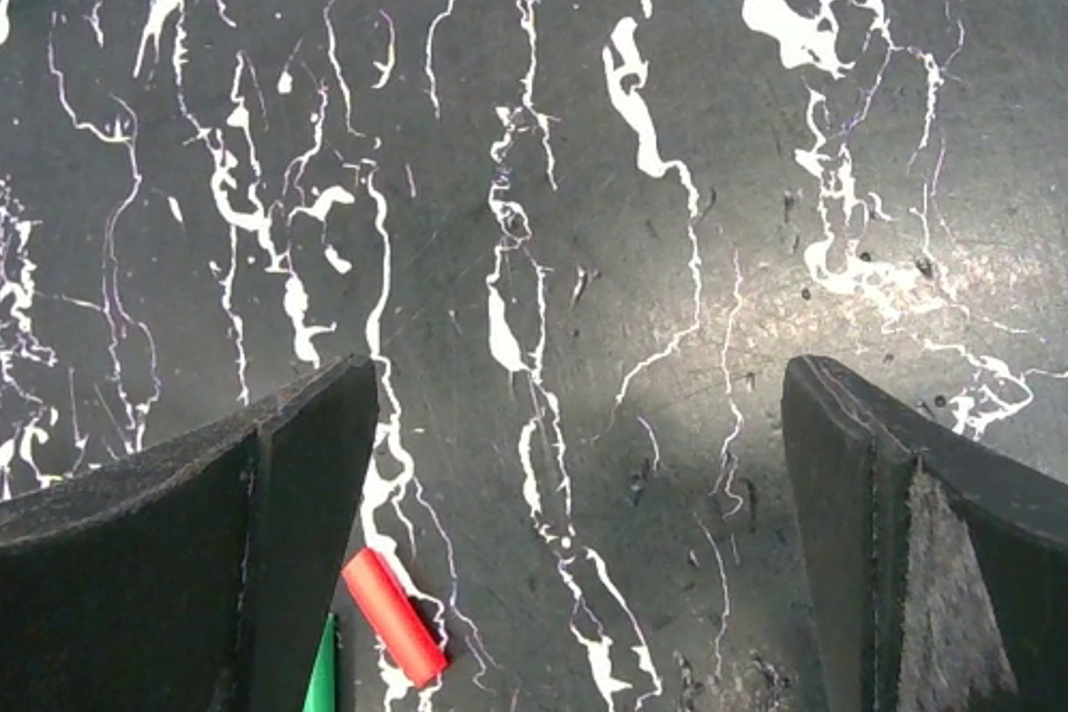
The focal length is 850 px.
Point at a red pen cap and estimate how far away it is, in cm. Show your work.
Position in the image: (372, 584)
Edge pixels: (354, 557), (432, 678)
Apparent size = √((432 - 354)² + (678 - 557)²) = 144 px
Real size ≈ 4.2 cm
Distance = focal length · real size / apparent size = 850 · 4.2 / 144 = 24.8 cm
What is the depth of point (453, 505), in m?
0.256
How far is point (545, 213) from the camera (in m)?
0.262
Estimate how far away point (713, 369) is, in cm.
24.3
